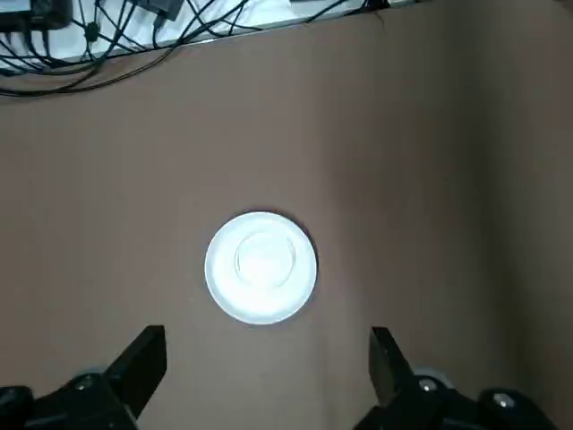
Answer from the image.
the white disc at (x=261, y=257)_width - 18.6 cm.
